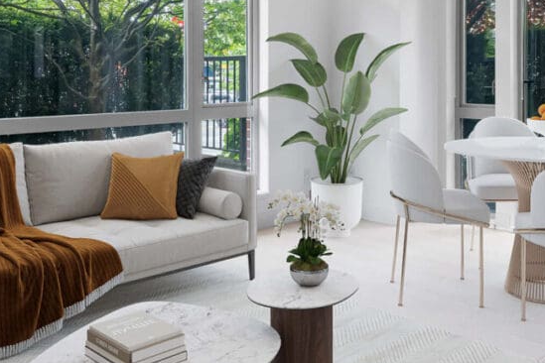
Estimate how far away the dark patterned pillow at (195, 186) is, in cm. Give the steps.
Opposite edges: (203, 155), (178, 216)
Physical size ≈ 35.7 cm
Apparent size = √((203 − 178)² + (216 − 155)²) = 66 px
Focal length ≈ 710 px
Depth = focal length × physical size / apparent size = 710 × 35.7 / 66 = 384.0 cm
